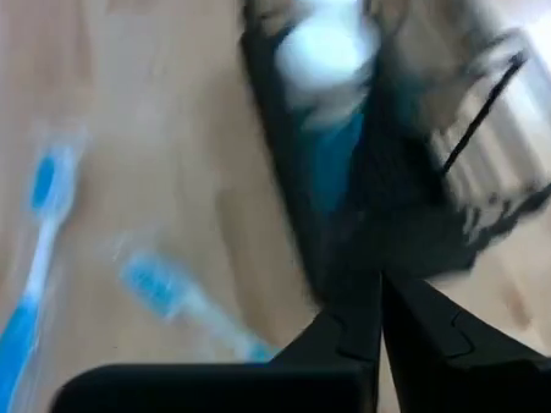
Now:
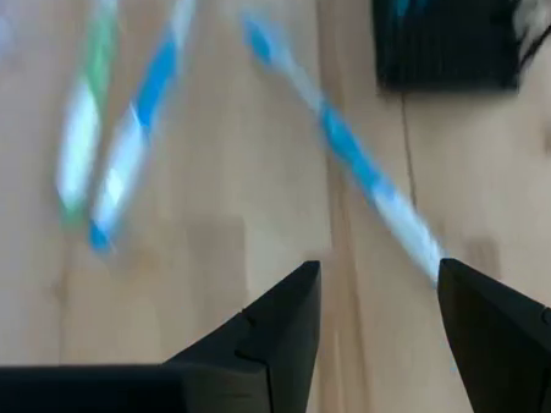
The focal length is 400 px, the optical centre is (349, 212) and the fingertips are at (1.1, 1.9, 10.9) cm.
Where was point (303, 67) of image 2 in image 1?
[217, 304]
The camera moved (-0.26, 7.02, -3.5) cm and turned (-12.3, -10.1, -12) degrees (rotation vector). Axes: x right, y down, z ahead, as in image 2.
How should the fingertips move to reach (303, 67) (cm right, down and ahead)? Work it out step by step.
Same point in image 1: (217, 304)
Lens distortion: small
Corrected for the turn = (217, 304) rotated by (12.3, 10.1, 12) degrees = (287, 195)
Disparity in y = 195 - 67 = 128 px
Pixels from centre = 195 - 212 = -17 px
Depth = (focal length * move down - pixels from centre * move ahead) / disparity = (400 * 7.02 - (-17) * (-3.5)) / 128 = (2808 - 59.5) / 128 = 2748.5 / 128 = 21.5 cm
Right of the camera = (x - centre x) * depth / focal length = (303 - 349) * 21.5 / 400 = -2.5 cm
Down from the camera = (y - centre y) * depth / focal length = (67 - 212) * 21.5 / 400 = -7.8 cm
From the fingertips = (right, down, depth) - fingertips = (-2.5, -7.8, 21.5) - (1.1, 1.9, 10.9) = (-3.6, -9.7, 10.6) cm
Would closing now pinch that exact spot? no
